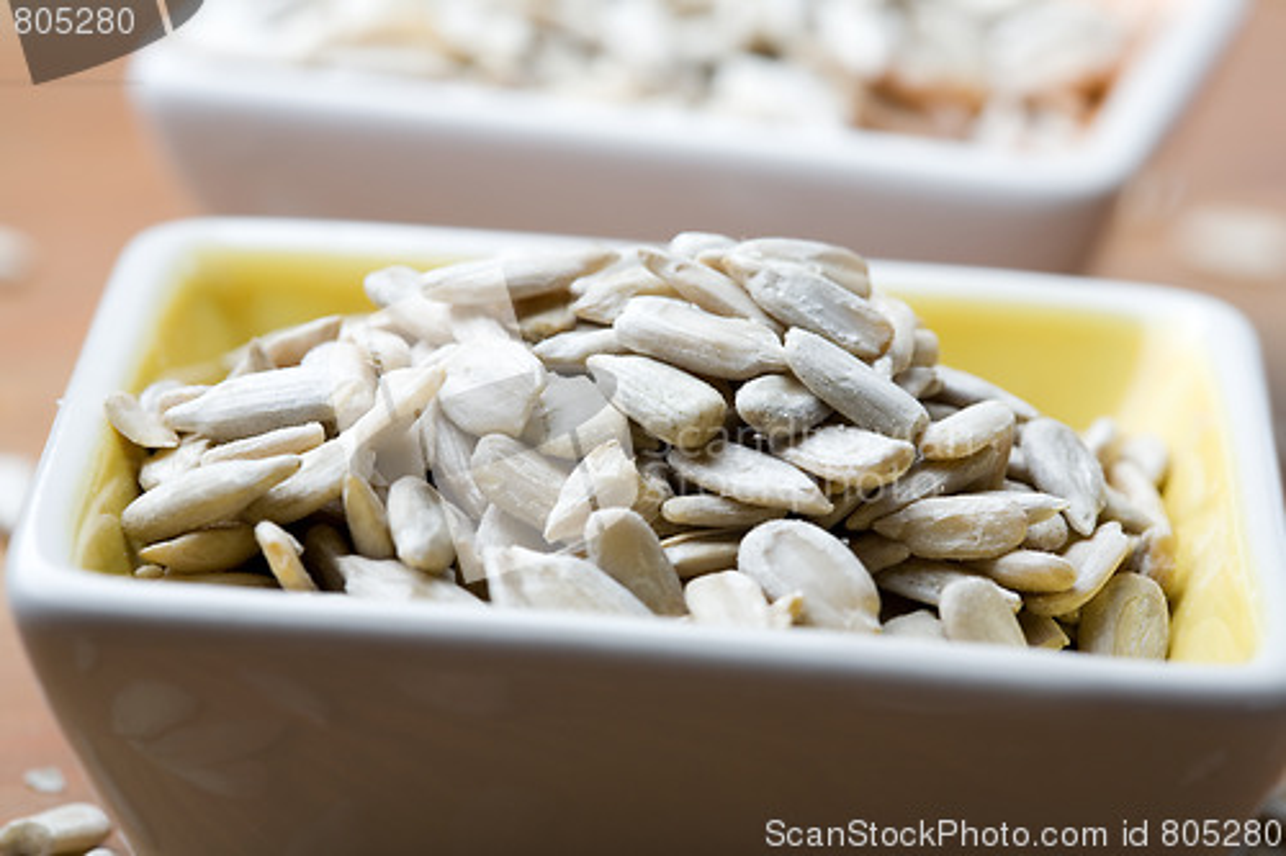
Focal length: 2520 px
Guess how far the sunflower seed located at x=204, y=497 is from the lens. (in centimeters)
16.0 cm

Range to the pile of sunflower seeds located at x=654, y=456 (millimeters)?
167 mm

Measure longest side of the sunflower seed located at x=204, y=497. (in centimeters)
1.2 cm

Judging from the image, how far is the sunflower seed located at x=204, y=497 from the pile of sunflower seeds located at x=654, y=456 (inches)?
1.2 in

